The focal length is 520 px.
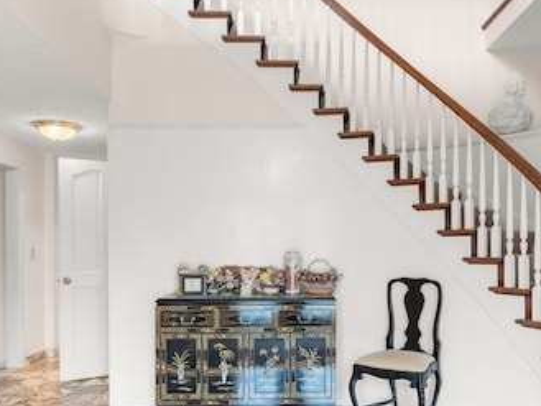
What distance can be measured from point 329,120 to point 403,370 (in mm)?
1991

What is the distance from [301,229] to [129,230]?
138cm

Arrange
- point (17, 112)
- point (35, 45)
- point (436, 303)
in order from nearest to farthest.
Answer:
1. point (35, 45)
2. point (436, 303)
3. point (17, 112)

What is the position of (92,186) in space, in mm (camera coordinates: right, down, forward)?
(-1710, -147, 5209)

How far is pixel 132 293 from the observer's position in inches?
166

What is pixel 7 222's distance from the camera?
568cm

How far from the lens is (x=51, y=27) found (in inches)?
123

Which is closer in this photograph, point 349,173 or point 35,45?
point 35,45

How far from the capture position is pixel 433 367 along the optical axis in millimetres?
3509

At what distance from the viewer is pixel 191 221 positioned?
4236mm

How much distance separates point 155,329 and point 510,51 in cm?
436

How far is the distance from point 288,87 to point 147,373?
254 centimetres

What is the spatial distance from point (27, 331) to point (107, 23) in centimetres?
346

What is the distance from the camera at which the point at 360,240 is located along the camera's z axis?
409 centimetres

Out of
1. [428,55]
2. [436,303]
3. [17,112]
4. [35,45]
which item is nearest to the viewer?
[35,45]

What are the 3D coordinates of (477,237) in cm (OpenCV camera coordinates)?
(145, 24, 354)

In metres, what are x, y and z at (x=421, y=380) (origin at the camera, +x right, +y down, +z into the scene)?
(0.99, 1.16, 3.27)

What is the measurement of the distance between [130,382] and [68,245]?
1.60 m

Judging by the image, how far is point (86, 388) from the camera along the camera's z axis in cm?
473

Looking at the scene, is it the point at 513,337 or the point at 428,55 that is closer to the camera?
the point at 513,337

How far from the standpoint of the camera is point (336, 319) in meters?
3.90

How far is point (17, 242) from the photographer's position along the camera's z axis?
18.4ft
